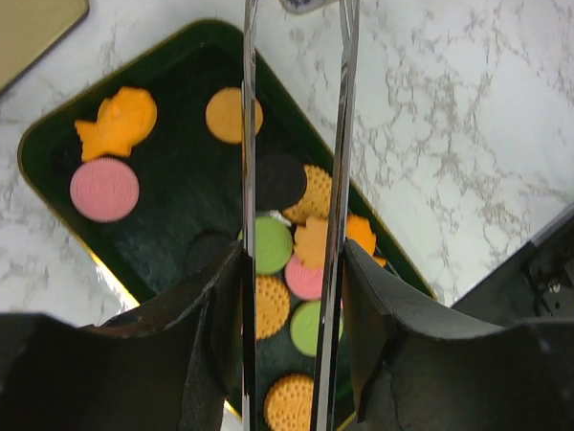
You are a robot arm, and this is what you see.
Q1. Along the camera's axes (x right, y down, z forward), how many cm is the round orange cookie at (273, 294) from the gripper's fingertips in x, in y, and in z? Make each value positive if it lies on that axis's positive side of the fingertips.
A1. (-1.6, 5.2, 14.1)

